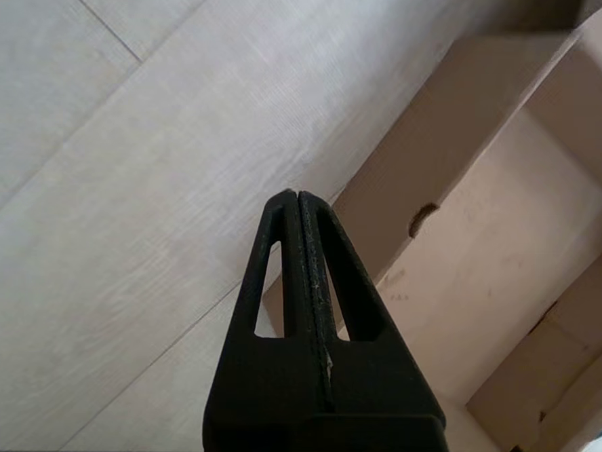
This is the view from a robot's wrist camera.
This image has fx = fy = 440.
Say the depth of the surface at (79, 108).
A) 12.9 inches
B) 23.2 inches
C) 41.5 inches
A
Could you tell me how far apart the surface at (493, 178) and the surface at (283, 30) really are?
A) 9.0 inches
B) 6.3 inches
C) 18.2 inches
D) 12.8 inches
A
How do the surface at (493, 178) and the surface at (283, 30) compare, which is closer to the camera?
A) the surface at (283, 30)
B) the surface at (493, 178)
A
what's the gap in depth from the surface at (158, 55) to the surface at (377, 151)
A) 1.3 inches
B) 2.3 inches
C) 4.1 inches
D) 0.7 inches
B
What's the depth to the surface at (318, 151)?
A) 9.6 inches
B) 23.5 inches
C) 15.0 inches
C
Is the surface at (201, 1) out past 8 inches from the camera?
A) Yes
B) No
A
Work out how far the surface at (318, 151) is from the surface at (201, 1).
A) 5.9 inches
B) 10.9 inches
A
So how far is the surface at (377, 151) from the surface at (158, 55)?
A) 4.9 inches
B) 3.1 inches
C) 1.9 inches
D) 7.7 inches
D
